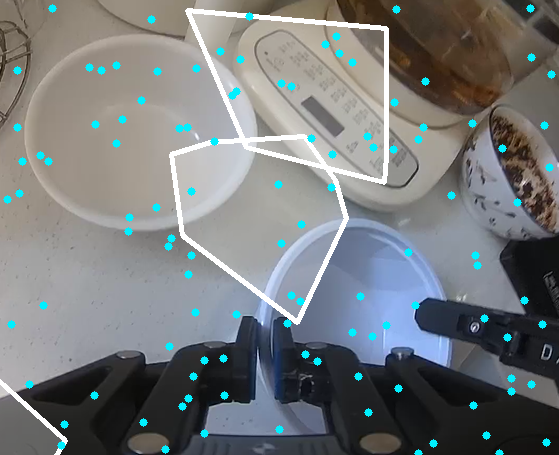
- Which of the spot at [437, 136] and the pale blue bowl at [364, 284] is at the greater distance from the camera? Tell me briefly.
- The more distant is the spot at [437, 136].
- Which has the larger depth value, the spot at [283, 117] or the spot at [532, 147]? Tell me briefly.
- The spot at [532, 147] is farther.
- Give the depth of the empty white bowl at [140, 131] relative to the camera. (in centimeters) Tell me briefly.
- It's roughly 22.0 cm from the lens.
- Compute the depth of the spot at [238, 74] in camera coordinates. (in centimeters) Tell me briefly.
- 23.3 cm or so.
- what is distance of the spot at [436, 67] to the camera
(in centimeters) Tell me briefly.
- Somewhere near 22.4 cm.
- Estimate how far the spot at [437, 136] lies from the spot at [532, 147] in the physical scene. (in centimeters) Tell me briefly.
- Estimated: 13.0 cm.
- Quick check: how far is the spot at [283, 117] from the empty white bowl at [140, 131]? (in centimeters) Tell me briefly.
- Straight line: 8.5 cm.
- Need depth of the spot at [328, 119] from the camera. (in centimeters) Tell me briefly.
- It's about 24.1 cm away.
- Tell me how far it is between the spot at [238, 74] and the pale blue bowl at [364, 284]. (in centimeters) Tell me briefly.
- It's about 14.9 cm.
